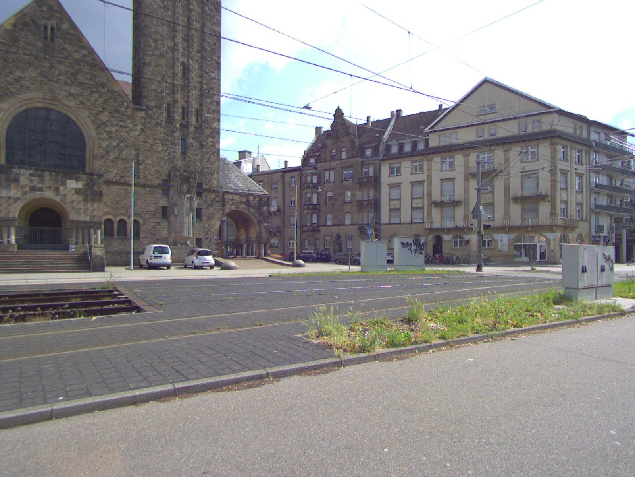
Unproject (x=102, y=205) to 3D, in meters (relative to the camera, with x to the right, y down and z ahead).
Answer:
(-17.81, -2.63, 31.39)

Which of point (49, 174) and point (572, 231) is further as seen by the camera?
point (572, 231)

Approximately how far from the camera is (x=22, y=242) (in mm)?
26192

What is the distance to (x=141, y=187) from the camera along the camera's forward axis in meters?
33.0

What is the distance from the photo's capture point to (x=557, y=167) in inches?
2017

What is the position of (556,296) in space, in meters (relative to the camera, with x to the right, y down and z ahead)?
(6.05, 1.41, 10.28)

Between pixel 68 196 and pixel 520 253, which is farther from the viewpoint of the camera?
pixel 520 253

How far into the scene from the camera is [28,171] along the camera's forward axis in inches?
1010

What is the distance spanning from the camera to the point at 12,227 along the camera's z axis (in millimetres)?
27367

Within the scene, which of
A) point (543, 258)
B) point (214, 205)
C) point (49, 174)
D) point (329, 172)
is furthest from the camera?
point (329, 172)

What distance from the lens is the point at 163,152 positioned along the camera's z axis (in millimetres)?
34158

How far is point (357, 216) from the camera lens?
2526 inches

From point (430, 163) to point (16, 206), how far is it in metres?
50.1

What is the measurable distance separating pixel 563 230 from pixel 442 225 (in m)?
14.6

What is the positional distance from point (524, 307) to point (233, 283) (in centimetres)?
921

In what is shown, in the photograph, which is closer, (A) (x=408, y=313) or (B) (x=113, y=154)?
(A) (x=408, y=313)

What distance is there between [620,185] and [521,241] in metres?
18.4

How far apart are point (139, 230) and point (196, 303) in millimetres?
27399

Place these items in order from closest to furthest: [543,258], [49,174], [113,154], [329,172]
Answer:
[49,174]
[113,154]
[543,258]
[329,172]

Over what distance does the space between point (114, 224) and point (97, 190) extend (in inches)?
180

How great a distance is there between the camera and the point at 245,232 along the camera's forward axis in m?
42.2

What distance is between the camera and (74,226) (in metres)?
27.5

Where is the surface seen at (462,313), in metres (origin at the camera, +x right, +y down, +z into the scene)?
(2.70, 1.36, 7.47)
